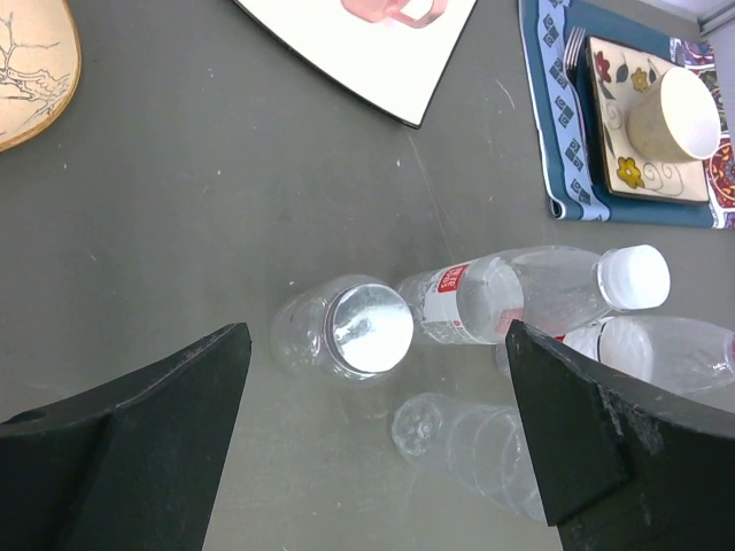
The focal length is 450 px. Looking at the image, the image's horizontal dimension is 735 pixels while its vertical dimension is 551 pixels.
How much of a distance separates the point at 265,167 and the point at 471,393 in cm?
28.3

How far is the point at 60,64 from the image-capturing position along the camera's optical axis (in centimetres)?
30.6

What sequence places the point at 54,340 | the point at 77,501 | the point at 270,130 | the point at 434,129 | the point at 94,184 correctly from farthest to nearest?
the point at 434,129
the point at 270,130
the point at 94,184
the point at 54,340
the point at 77,501

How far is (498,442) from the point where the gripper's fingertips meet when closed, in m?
0.170

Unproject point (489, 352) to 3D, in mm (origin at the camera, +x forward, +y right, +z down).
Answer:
(451, 117, 77)

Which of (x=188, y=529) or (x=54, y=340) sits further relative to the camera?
(x=54, y=340)

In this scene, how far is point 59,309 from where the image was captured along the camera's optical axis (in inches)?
11.90

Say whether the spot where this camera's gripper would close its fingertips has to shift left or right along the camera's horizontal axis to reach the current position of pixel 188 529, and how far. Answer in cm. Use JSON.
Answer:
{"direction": "left", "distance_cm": 4.5}

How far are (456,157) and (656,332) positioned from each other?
0.247 metres

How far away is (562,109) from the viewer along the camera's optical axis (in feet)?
1.791

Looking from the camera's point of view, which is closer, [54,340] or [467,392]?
[54,340]

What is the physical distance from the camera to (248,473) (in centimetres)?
33.9

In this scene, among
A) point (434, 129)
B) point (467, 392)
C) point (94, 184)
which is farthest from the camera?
point (434, 129)

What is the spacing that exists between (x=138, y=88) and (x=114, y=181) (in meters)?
0.078

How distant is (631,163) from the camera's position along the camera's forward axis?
1.872 ft

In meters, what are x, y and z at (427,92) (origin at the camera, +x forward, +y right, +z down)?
(0.440, 0.053, -0.181)

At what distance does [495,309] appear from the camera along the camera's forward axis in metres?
0.287

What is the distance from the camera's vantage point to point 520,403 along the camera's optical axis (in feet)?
0.443

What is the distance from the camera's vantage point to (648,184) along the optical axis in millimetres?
575

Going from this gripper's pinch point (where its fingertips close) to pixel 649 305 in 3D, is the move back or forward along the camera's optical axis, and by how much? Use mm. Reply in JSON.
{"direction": "forward", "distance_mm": 74}

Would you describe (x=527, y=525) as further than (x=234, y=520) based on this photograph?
Yes

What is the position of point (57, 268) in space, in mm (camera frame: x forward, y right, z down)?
(305, -217, -6)

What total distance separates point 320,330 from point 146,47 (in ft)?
0.903

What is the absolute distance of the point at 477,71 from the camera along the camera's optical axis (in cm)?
49.8

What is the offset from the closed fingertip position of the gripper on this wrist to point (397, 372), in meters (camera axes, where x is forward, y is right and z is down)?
(0.255, 0.021, 0.067)

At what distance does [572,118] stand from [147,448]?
0.593 meters

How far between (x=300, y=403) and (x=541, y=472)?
0.889ft
